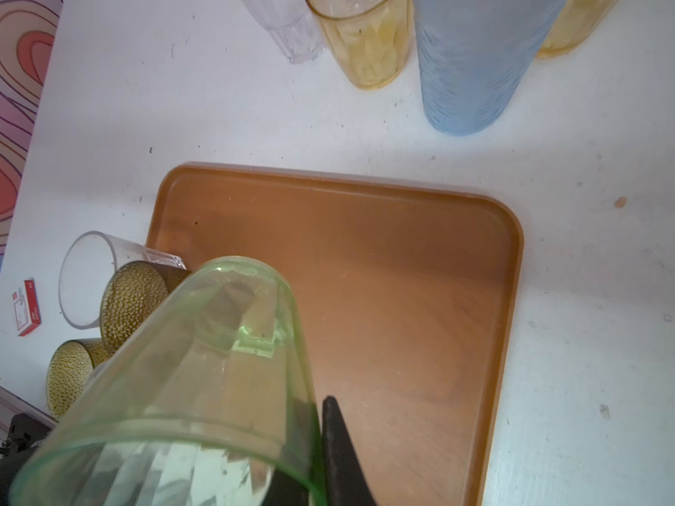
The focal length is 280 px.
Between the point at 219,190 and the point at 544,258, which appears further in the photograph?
the point at 219,190

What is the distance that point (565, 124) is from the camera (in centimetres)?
23.8

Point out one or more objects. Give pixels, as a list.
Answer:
- pale green glass [204,350]

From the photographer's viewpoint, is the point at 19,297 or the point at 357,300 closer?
the point at 357,300

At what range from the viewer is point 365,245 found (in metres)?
0.26

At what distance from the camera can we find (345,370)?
0.26 m

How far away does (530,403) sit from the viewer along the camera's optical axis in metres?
0.22

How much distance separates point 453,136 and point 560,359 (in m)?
0.18

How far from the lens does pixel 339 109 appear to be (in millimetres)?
293

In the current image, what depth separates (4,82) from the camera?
44.7 centimetres

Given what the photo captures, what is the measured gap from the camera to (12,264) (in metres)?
0.42

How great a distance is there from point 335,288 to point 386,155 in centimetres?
12.8

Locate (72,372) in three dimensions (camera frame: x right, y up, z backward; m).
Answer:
(-0.248, -0.105, -0.242)

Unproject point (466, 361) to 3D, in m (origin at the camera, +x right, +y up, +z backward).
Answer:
(0.099, -0.079, -0.231)

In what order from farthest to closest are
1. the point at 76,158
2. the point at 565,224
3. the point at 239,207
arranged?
the point at 76,158
the point at 239,207
the point at 565,224

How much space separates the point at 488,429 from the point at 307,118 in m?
0.30

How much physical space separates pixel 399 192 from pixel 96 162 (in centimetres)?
44.1

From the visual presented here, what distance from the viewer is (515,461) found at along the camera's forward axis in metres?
0.22
